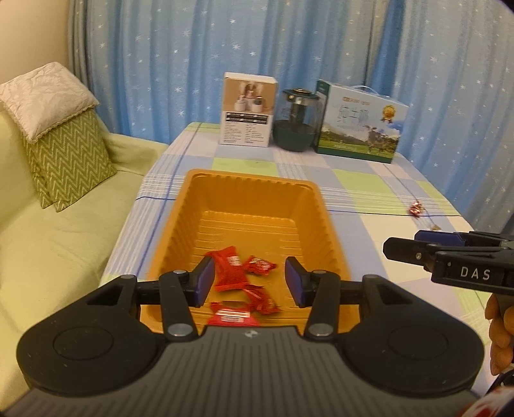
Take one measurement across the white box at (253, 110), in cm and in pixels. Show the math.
Real size ≈ 13.4 cm
Endpoints: (221, 107), (273, 112)
Apparent size = √((273 − 221)² + (112 − 107)²) = 52 px
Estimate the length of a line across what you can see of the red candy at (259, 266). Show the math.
Real size ≈ 3.5 cm
Endpoints: (244, 262), (270, 270)
Apparent size = √((270 − 244)² + (270 − 262)²) = 27 px
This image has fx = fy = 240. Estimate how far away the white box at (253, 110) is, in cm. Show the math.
Distance from the camera = focal length × real size ÷ apparent size = 240 × 13.4 ÷ 52 = 61.8 cm
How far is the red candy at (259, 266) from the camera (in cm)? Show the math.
Distance from the camera = focal length × real size ÷ apparent size = 240 × 3.5 ÷ 27 = 31.1 cm
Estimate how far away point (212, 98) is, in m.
0.948
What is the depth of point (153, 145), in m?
1.015
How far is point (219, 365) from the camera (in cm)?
4.7
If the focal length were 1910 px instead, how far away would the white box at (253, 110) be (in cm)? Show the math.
Distance from the camera = focal length × real size ÷ apparent size = 1910 × 13.4 ÷ 52 = 492.2 cm
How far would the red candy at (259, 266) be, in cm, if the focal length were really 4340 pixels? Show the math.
Distance from the camera = focal length × real size ÷ apparent size = 4340 × 3.5 ÷ 27 = 562.6 cm
